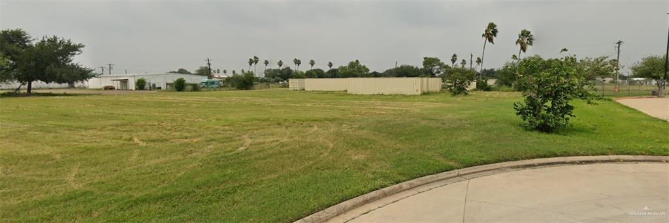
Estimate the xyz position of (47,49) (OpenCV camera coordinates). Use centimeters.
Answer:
(-3234, -703, 3862)

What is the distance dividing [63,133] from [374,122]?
346 inches

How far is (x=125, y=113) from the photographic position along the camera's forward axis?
15906 mm

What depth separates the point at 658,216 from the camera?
3.51 metres

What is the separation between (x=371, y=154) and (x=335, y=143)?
4.20ft

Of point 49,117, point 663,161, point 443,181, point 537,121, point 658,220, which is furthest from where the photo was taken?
point 49,117

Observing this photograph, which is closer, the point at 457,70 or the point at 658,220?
the point at 658,220

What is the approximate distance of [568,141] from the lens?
23.4 feet

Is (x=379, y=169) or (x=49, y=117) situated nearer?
(x=379, y=169)

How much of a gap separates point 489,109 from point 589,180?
36.6 ft

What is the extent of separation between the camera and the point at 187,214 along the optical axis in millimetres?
3729

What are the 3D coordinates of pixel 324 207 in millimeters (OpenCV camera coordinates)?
(-116, 1099, 3936)

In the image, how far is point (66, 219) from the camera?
3625 millimetres

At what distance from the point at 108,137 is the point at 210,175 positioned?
17.5 feet

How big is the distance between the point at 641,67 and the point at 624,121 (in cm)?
3421

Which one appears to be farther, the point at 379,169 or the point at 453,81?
the point at 453,81

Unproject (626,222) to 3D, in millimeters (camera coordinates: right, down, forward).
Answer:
(2889, 1097, 3396)

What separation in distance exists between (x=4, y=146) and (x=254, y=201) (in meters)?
6.99

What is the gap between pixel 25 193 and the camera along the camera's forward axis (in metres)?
4.38

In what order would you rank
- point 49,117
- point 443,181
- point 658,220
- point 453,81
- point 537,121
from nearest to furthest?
point 658,220 → point 443,181 → point 537,121 → point 49,117 → point 453,81

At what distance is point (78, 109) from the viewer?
18.1m

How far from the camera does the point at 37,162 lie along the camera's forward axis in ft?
19.6

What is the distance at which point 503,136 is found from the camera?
7.84m
